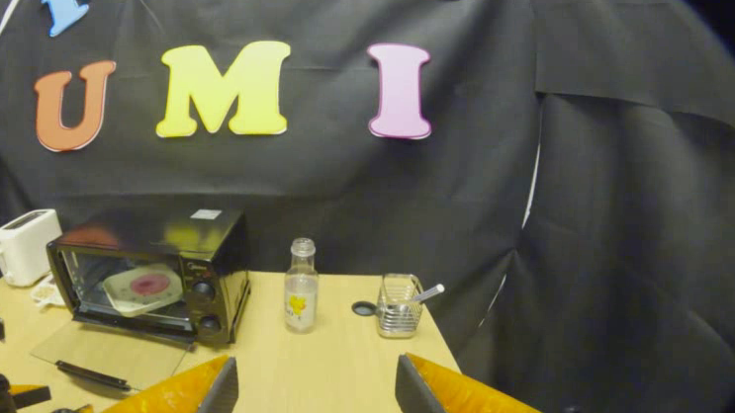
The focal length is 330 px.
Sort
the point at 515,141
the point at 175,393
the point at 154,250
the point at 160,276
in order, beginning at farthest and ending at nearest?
1. the point at 515,141
2. the point at 160,276
3. the point at 154,250
4. the point at 175,393

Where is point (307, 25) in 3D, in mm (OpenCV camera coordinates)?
(-131, -562, 710)

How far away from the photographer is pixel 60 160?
581mm

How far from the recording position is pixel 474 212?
91.7cm

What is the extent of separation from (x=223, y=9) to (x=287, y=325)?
0.925m

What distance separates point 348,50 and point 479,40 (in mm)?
407

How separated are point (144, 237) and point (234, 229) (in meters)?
0.166

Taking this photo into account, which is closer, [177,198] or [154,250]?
[154,250]

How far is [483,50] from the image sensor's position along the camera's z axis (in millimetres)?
799

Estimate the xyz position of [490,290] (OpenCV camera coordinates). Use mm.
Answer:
(438, 315, 1006)

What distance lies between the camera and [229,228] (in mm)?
512

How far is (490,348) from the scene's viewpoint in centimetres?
98.3

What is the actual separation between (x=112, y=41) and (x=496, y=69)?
110.2 cm

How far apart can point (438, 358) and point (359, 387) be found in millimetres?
160

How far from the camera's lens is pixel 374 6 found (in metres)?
0.723

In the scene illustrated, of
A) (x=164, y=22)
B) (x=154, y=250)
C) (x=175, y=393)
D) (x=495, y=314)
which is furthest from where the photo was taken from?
(x=495, y=314)

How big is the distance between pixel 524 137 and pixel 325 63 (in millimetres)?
630

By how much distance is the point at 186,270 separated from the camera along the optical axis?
38.8 centimetres

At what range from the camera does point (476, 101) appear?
83.5 centimetres

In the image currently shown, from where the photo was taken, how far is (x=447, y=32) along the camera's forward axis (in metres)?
0.766

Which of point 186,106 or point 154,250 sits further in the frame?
point 186,106

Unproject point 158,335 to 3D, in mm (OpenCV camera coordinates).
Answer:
(-345, 243, 403)

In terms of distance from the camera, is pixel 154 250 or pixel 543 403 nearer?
pixel 154 250
